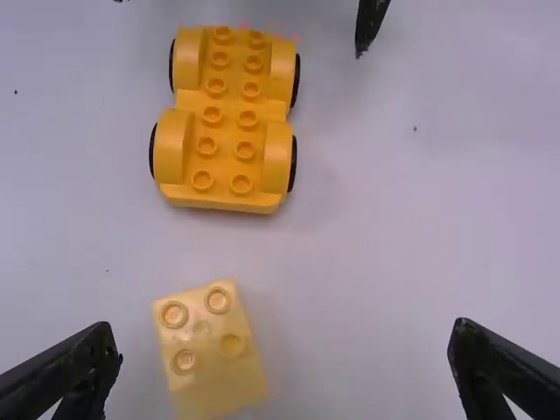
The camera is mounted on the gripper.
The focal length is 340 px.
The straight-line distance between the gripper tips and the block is 4 centimeters.
